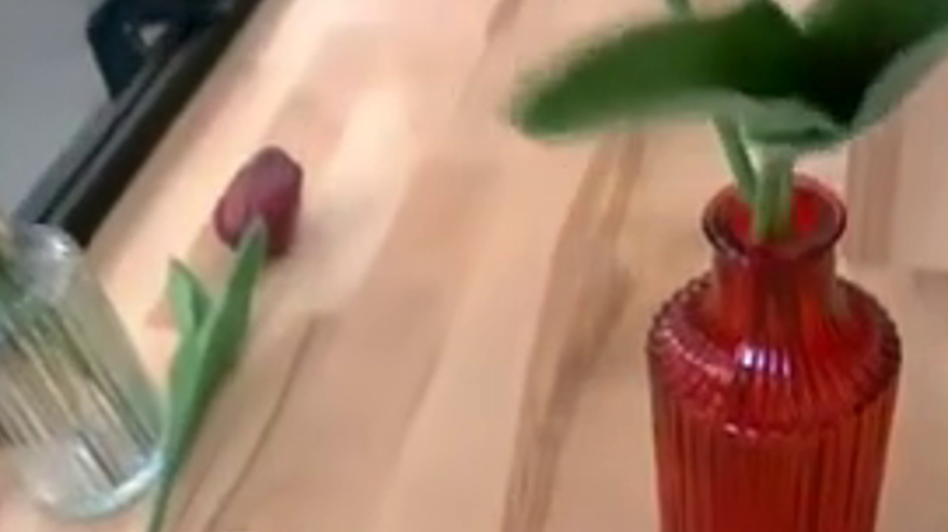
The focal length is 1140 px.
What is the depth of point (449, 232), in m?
0.47
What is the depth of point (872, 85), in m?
0.14
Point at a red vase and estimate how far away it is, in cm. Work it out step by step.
Location: (774, 358)
Edge pixels: (651, 405), (892, 388)
Span in pixels = sqrt((892 - 651)^2 + (405 - 388)^2) = 242 px
Actual span: about 5.5 cm
Depth = focal length * actual span / span in pixels = 1140 * 5.5 / 242 = 25.9 cm
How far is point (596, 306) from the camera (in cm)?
41.9
